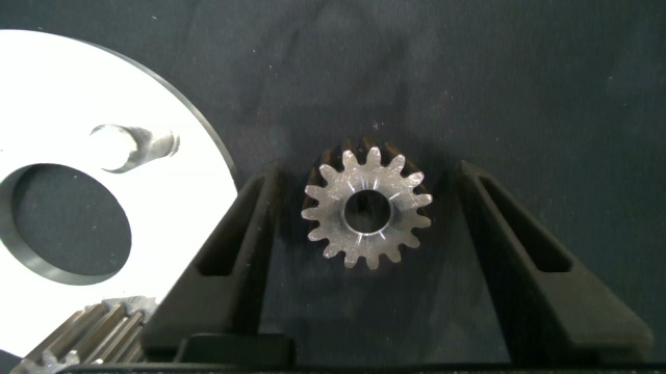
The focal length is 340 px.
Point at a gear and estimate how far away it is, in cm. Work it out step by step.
Location: (370, 182)
Opposite edges: (317, 205), (419, 209)
Size in pixels = √((419 - 317)² + (209 - 205)²) = 102 px
True size ≈ 3.2 cm
Depth = focal length × true size / size in pixels = 340 × 3.2 / 102 = 10.7 cm
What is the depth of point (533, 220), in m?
0.092
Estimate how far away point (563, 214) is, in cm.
13.5
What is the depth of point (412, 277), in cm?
14.4
